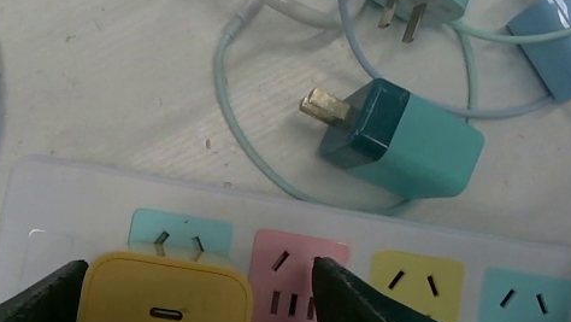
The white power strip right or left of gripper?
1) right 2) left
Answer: 2) left
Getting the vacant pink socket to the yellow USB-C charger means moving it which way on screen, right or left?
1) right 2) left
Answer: 2) left
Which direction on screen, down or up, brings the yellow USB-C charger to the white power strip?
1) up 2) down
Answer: 1) up
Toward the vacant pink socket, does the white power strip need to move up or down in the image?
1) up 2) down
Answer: 2) down
